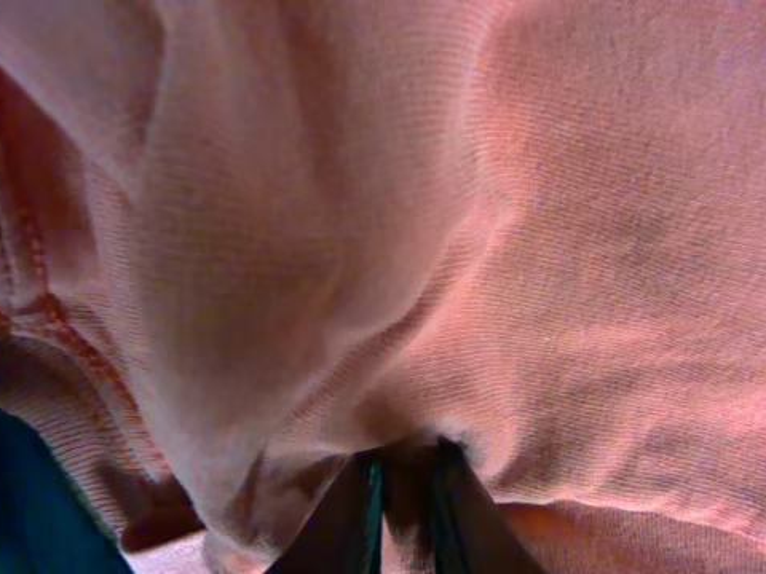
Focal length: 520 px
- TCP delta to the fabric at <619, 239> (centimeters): right: 3.2, up: 4.5, forward: 0.2
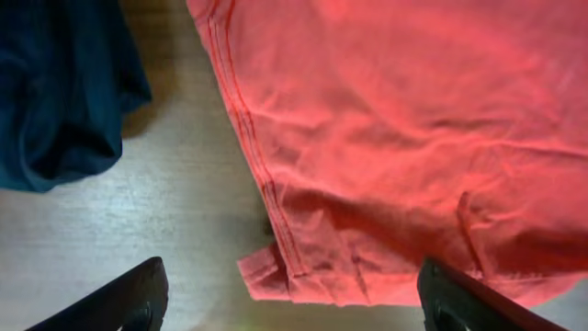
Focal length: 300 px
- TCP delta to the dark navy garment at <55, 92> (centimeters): left: 10.7, up: 4.4, forward: 6.3
